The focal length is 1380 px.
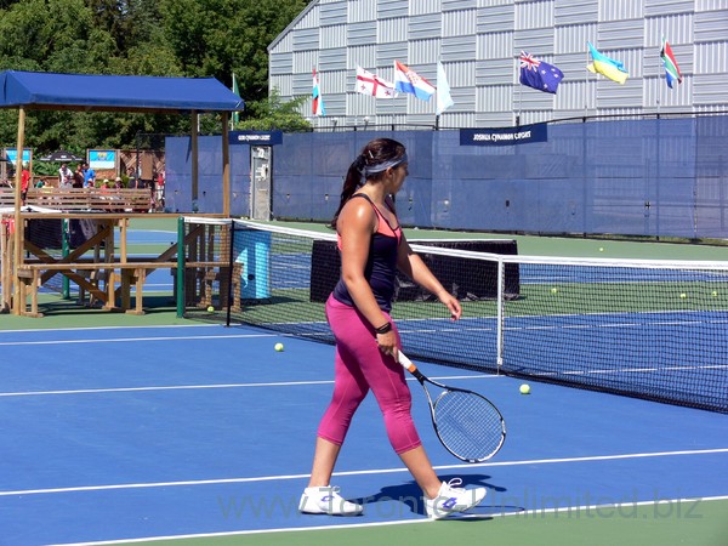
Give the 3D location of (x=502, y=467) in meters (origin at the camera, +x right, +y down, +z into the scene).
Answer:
(0.79, 1.10, 7.80)

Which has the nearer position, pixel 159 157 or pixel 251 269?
pixel 251 269

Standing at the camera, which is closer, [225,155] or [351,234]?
[351,234]

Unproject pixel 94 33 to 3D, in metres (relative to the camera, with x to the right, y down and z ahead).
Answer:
(-13.06, -11.59, 66.62)

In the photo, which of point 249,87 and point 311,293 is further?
point 249,87

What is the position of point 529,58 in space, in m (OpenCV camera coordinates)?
(4.39, -5.67, 36.50)

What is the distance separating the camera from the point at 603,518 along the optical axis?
21.6 feet

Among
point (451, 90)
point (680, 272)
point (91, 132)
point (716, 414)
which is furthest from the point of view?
point (91, 132)

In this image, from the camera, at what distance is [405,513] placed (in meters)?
6.69

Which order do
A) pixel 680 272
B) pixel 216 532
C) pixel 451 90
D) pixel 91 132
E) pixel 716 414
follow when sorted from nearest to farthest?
pixel 216 532 → pixel 716 414 → pixel 680 272 → pixel 451 90 → pixel 91 132

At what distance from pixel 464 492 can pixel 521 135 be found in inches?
1108

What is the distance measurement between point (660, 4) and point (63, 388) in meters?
32.1

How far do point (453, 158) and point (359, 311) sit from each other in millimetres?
30601

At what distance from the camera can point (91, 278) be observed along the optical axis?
17078 mm

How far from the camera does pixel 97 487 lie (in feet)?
23.7

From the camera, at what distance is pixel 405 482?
7.41 m

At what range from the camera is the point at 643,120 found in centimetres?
3128

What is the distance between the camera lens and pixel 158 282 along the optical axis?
21.1 metres

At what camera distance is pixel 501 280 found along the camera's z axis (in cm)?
1213

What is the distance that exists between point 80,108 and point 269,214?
83.3ft

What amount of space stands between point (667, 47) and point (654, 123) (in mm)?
5258

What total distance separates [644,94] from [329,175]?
948cm

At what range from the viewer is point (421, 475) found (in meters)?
6.39
